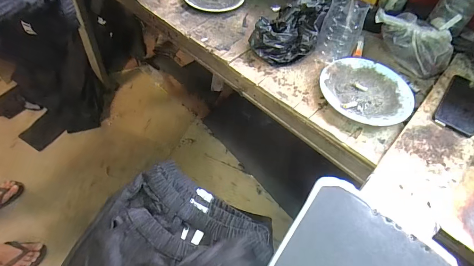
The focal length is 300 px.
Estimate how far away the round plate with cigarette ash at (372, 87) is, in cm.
64.5
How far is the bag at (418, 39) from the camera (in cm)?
69.2
